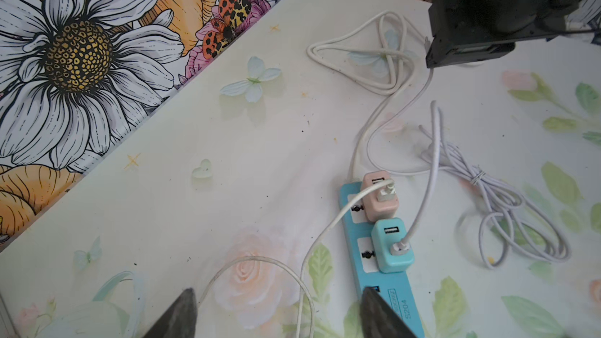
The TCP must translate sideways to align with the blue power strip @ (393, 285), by eleven centimetres to the right.
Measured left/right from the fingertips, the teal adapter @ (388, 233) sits ten centimetres to the right.
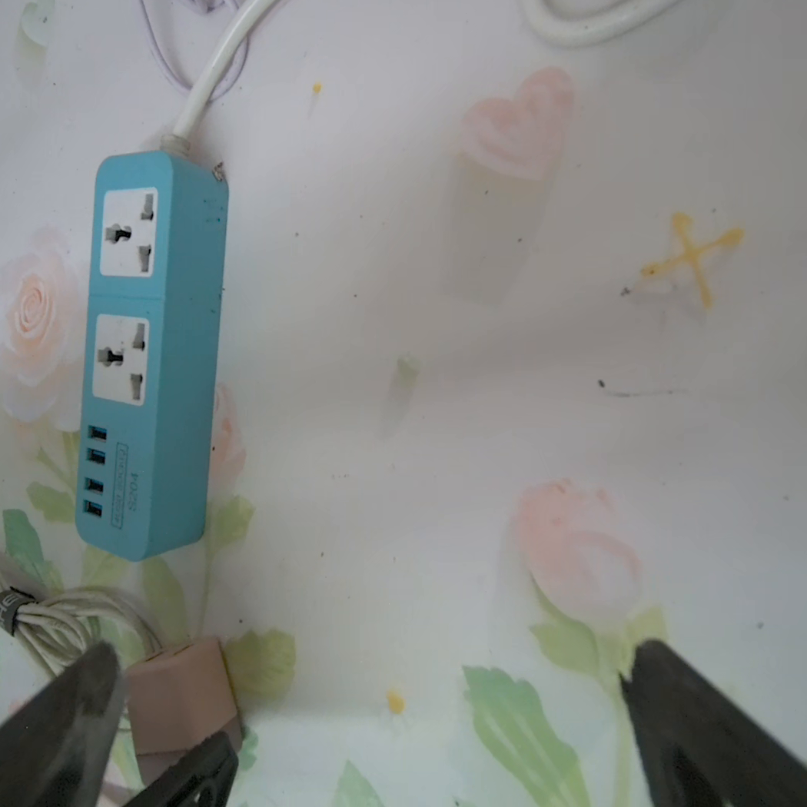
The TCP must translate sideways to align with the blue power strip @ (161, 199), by nine centimetres to the left.
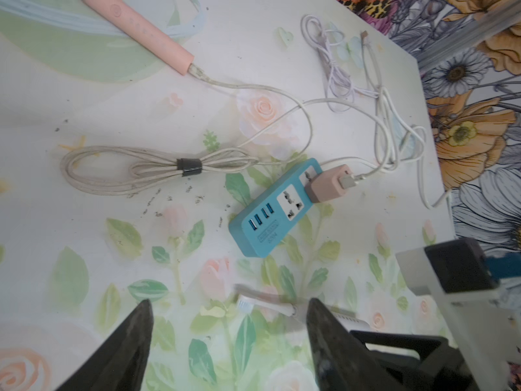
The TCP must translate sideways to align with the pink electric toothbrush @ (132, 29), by eleven centimetres to the left.
